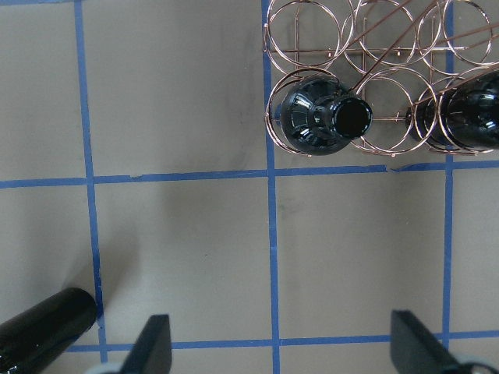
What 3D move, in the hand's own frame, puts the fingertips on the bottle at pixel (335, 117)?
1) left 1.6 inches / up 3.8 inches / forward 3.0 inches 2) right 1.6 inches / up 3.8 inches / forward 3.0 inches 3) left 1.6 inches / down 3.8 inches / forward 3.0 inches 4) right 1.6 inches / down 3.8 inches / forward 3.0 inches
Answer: 2
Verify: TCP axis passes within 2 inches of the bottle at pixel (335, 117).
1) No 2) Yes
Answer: 1
